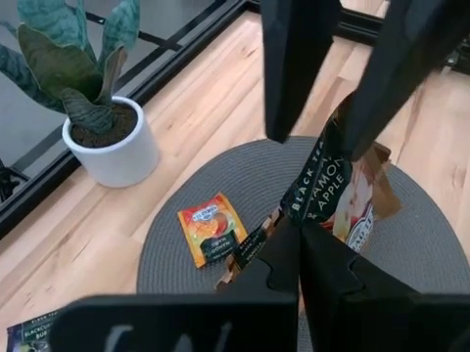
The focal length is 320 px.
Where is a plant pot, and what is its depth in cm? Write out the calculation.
Pixel: (117, 164)
Edge pixels: (79, 161), (149, 128)
Size in pixels = √((149 − 79)² + (161 − 128)²) = 77 px
Actual size ≈ 8.7 cm
Depth = focal length × actual size / size in pixels = 320 × 8.7 / 77 = 36.2 cm
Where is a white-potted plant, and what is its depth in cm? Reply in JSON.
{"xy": [66, 77], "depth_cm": 27.7}
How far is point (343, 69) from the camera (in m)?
0.563
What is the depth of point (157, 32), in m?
2.108
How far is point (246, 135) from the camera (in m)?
0.470
